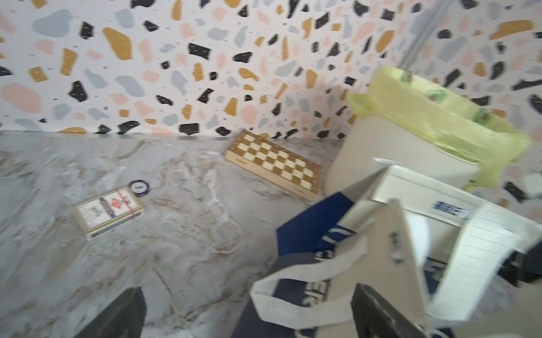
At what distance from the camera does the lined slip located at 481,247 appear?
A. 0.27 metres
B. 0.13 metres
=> A
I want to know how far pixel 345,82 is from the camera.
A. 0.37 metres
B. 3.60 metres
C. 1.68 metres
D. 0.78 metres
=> D
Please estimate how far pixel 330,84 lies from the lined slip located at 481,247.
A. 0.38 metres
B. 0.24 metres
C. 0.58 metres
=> C
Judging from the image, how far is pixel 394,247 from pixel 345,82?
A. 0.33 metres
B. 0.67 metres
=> B
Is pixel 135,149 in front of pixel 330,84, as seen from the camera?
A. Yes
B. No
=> A
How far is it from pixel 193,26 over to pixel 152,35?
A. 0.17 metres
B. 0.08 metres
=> B
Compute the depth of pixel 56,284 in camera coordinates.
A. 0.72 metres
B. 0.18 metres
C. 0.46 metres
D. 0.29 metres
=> D
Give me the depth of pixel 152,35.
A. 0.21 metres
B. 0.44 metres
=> B
